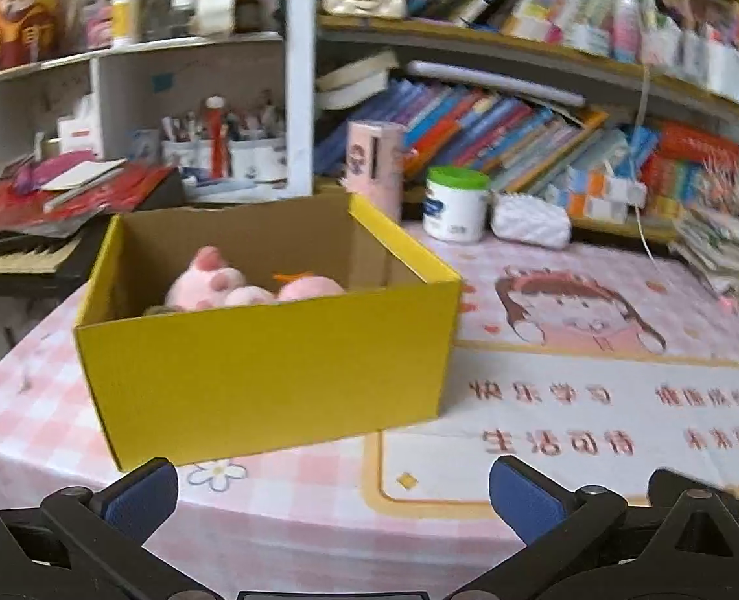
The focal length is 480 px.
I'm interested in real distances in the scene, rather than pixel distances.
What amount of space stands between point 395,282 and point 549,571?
35.1 centimetres

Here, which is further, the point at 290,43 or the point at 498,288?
the point at 290,43

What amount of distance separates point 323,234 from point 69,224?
0.382 meters

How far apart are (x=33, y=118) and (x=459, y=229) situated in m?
1.144

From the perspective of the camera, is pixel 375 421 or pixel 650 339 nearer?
pixel 375 421

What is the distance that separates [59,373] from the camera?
0.377m

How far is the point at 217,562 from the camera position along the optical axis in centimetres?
29.9

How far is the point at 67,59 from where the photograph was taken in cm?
74.0

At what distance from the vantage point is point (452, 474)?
318mm

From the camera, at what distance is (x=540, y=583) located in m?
0.061

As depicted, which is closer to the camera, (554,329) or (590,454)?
(590,454)

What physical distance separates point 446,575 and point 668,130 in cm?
91.9

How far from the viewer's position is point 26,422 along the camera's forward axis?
315 millimetres

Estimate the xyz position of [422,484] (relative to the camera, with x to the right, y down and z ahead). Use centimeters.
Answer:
(3.7, 12.4, 30.9)

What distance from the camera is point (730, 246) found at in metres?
0.597

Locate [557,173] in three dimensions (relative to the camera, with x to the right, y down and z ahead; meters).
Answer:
(0.349, -0.238, 0.831)

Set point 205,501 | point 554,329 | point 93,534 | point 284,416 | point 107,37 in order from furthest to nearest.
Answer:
point 107,37 → point 554,329 → point 284,416 → point 205,501 → point 93,534

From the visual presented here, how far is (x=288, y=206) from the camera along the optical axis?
1.534 ft

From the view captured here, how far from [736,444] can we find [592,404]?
16.4 cm

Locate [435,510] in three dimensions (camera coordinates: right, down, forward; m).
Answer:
(0.044, 0.135, 0.289)

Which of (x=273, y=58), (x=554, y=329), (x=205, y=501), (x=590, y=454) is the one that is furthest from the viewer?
(x=273, y=58)

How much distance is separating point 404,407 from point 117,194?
23.06 inches

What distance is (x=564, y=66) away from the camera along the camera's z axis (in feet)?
2.532
